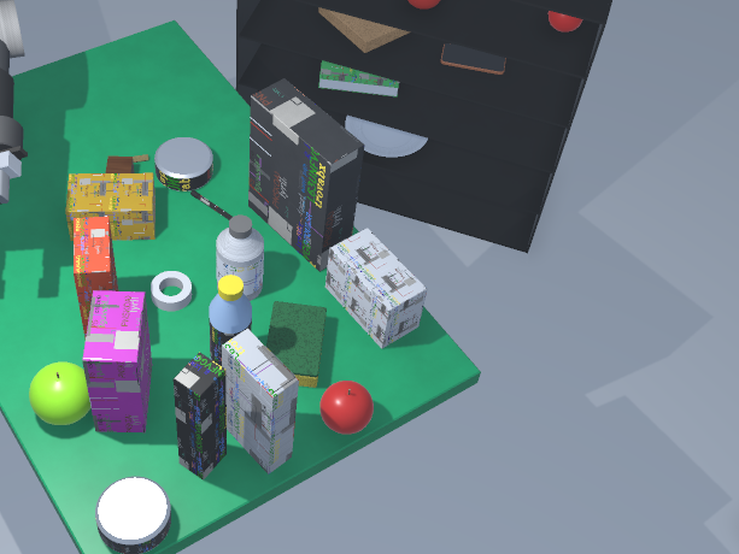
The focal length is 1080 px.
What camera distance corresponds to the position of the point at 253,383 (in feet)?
3.902

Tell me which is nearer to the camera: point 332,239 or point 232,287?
point 232,287

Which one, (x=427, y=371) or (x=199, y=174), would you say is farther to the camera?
(x=199, y=174)

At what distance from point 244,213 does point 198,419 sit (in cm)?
45.1

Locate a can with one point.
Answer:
(133, 514)

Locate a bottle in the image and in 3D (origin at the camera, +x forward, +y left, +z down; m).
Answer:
(241, 254), at (1.389, 0.165, -0.029)

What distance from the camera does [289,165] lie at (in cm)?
141.7

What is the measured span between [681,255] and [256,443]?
5.589 feet

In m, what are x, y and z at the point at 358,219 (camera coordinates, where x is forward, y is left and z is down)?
(2.668, 0.027, -0.141)

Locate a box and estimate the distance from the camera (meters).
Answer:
(118, 360), 1.198 meters

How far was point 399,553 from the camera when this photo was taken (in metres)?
2.134

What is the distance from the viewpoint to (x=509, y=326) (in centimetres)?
251.0

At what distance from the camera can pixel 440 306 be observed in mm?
2527

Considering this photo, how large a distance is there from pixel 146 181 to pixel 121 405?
1.197 feet

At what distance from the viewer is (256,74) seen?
8.337ft

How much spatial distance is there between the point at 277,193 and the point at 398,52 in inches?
40.91

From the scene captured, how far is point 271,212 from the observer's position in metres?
1.523

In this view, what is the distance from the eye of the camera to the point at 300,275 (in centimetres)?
150.0

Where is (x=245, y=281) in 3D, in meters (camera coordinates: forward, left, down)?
(1.425, 0.164, 0.006)
